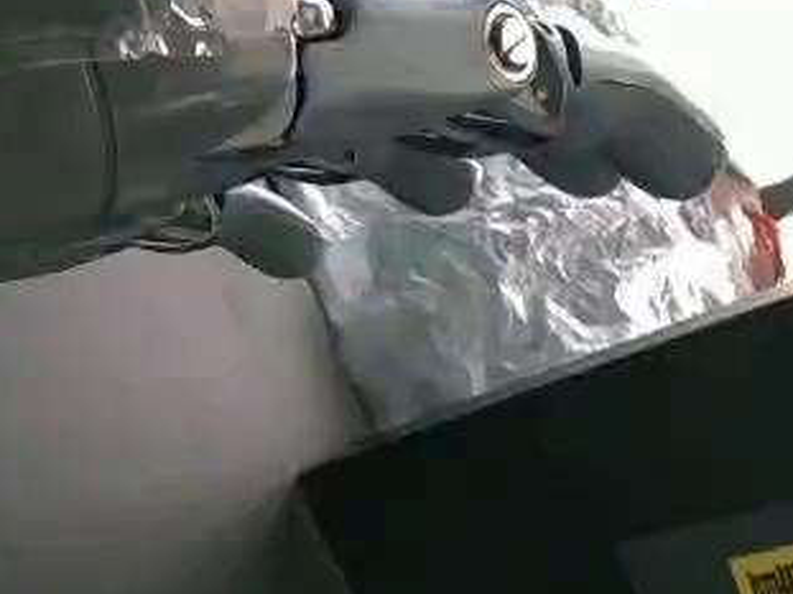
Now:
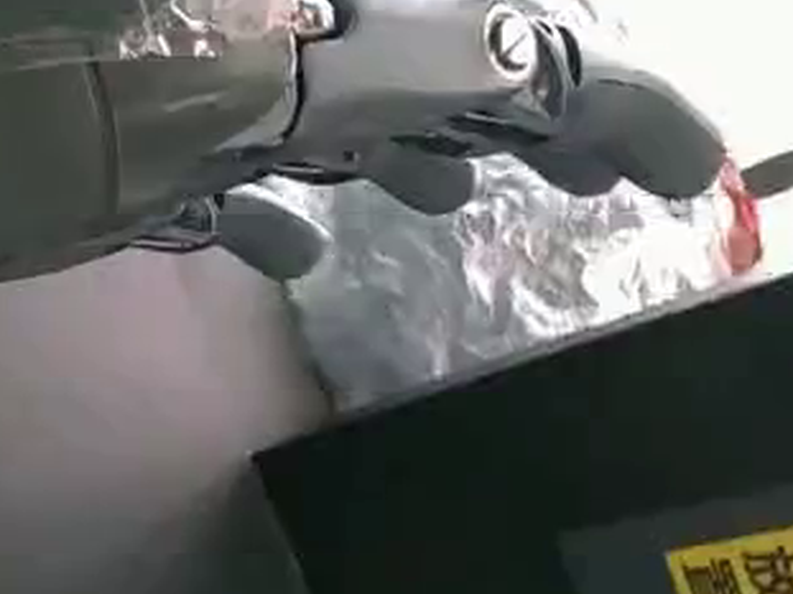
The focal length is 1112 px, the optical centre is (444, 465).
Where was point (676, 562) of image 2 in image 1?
[740, 568]
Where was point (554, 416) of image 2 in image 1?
[611, 424]
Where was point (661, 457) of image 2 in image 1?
[722, 462]
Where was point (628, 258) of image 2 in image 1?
[657, 275]
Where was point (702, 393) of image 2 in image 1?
[764, 396]
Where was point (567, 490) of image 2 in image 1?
[624, 499]
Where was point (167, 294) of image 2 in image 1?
[213, 319]
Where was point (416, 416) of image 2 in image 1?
[467, 429]
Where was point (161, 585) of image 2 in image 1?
out of view
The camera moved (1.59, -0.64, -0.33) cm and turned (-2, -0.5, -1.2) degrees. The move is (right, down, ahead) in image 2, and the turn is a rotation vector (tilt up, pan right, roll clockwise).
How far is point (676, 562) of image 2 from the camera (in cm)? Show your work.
In image 1: (740, 568)
Lens distortion: small
With the camera's turn undone = (740, 568) rotated by (2, 0.5, 1.2) degrees = (748, 535)
Parallax in x = 748 − 676 = 72 px
Pixels from centre = 748 − 444 = 304 px
Depth = (focal length × move right − pixels from centre × move ahead) ÷ parallax = (1112 × 1.59 − 304 × (-0.33)) ÷ 72 = (1768.08 − (-100.32)) ÷ 72 = 1868.4 ÷ 72 = 26.0 cm
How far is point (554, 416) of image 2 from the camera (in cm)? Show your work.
In image 1: (611, 424)
Lens distortion: small
With the camera's turn undone = (611, 424) rotated by (2, 0.5, 1.2) degrees = (622, 389)
Parallax in x = 622 − 554 = 68 px
Pixels from centre = 622 − 444 = 178 px
Depth = (focal length × move right − pixels from centre × move ahead) ÷ parallax = (1112 × 1.59 − 178 × (-0.33)) ÷ 68 = (1768.08 − (-58.74)) ÷ 68 = 1826.82 ÷ 68 = 26.9 cm
